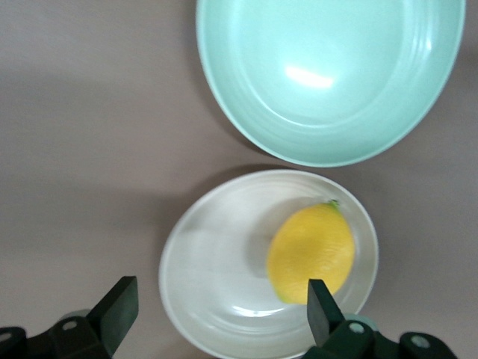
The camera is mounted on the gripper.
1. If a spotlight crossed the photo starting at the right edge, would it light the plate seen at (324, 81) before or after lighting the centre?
before
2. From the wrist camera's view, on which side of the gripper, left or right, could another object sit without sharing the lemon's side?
left
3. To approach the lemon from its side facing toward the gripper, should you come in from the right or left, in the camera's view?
left
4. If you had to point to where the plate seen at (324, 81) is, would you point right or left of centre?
right
